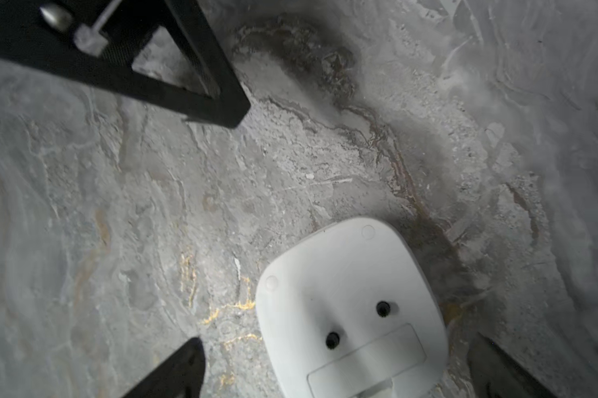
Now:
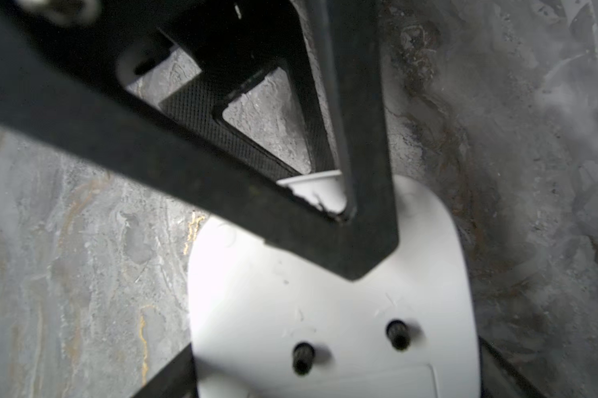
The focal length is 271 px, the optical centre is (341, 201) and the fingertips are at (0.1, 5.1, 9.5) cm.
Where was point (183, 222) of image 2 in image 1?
[175, 265]
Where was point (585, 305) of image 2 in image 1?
[515, 240]
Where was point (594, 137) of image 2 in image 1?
[492, 103]
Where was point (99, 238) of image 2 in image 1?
[107, 298]
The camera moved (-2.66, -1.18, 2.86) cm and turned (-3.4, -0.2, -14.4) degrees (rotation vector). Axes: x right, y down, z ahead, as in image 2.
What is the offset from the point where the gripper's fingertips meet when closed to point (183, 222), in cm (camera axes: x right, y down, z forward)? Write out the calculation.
In image 1: (175, 265)
Lens distortion: small, but non-square pixels can throw off triangulation
Depth ≈ 16.9 cm
Right of the camera = (x - centre x) · depth / focal length = (183 - 341) · 16.9 / 271 = -9.9 cm
Down from the camera = (y - centre y) · depth / focal length = (222 - 201) · 16.9 / 271 = 1.3 cm
From the fingertips = (right, down, depth) - fingertips = (-9.9, 1.3, 16.9) - (0.1, 5.1, 9.5) = (-10.0, -3.8, 7.4) cm
Between the fingers? no
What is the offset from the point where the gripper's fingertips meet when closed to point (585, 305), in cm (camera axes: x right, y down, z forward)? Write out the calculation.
In image 1: (515, 240)
Lens distortion: small
With the camera's turn undone = (515, 240) rotated by (3.4, 0.2, 14.4) degrees = (501, 266)
Parallax in x = 501 - 585 = -84 px
Pixels from centre = 501 - 341 = 160 px
Depth = (focal length · move right - pixels from centre · move ahead) / parallax = (271 · (-2.66) - 160 · 2.86) / (-84) = (-720.86 - 457.6) / (-84) = -1178.46 / (-84) = 14.0 cm
Right of the camera ≈ 12.7 cm
Down from the camera ≈ 5.0 cm
From the fingertips = (right, down, depth) - fingertips = (12.7, 5.0, 14.0) - (0.1, 5.1, 9.5) = (12.6, -0.1, 4.5) cm
Between the fingers? no
